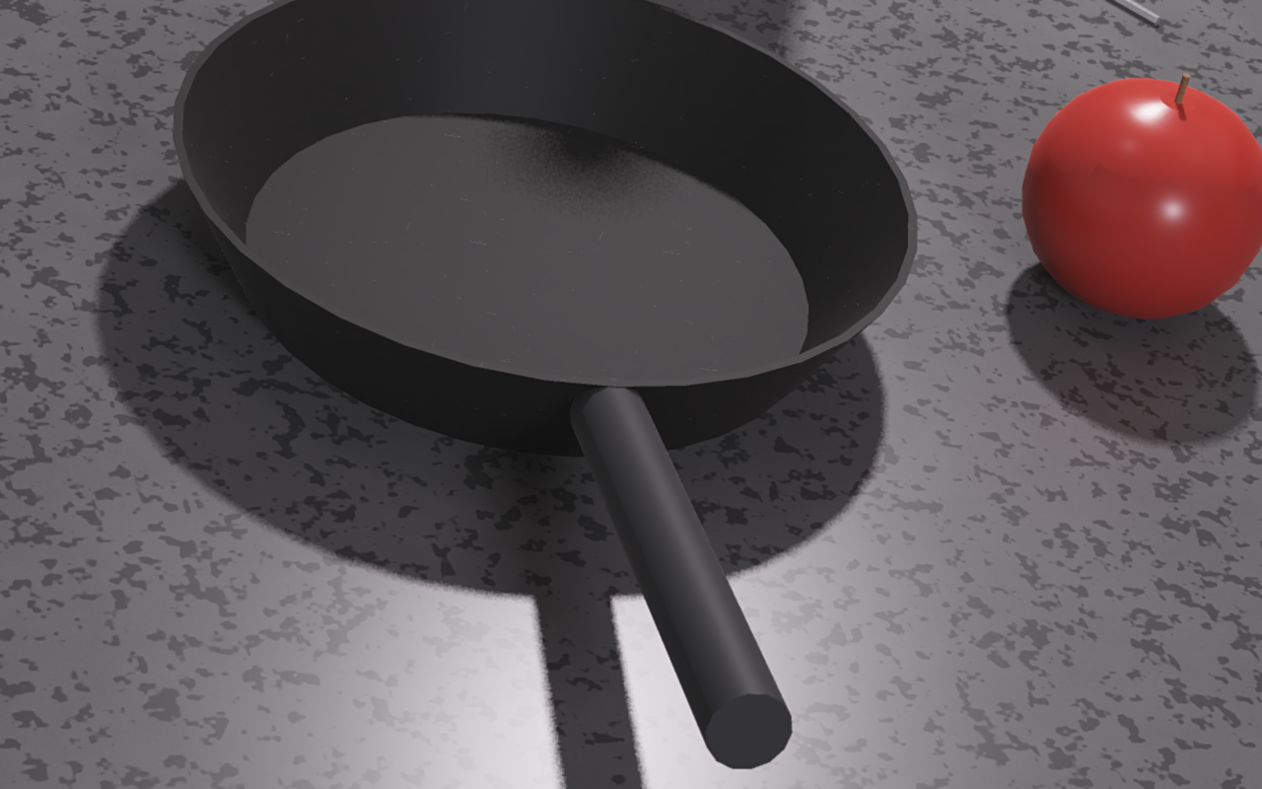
- Can you measure the pan seen at x=556, y=251 to the point at x=684, y=144? I need it in cm. Roughly is fine. Don't use digits.
- Eight centimetres
- Estimate the distance between the camera and the point at x=684, y=144. I need it in cm. Roughly is fine. Don't use digits.
- One hundred six centimetres
- How far from the point at x=1253, y=746 is the point at x=798, y=294? I need it in cm. Roughly is fine. Don't use digits.
- Twenty-three centimetres
- How far away does the pan seen at x=556, y=251 sit from the point where this was shot? I need it in cm. Roughly is fine. Don't use digits.
- One hundred centimetres
- So which is further, the point at x=1253, y=746 or the point at x=798, y=294?
- The point at x=798, y=294
- the depth at the point at x=1008, y=344? I need it in cm. Roughly is fine. Don't use digits.
- One hundred one centimetres
- How far into the scene is the point at x=465, y=265, counting from the camera? I need it in cm. Roughly is fine. Don't use digits.
- Ninety-eight centimetres
- Estimate the camera's range to the point at x=717, y=529. I need it in cm. Roughly is fine. Don't use digits.
- Ninety centimetres
